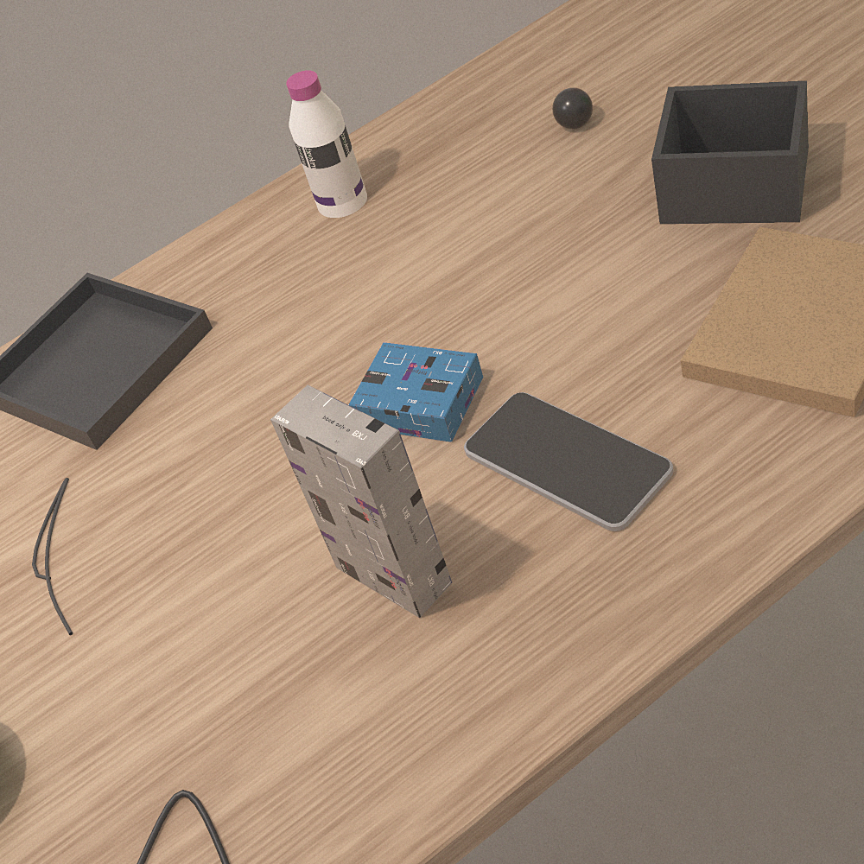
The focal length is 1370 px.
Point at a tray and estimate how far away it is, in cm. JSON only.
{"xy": [96, 358], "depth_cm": 127.6}
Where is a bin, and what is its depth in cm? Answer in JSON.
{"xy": [732, 174], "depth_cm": 117.3}
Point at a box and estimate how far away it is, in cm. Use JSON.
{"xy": [788, 324], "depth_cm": 108.5}
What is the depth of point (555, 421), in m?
1.086
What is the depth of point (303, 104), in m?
1.266
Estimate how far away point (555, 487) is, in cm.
103.9
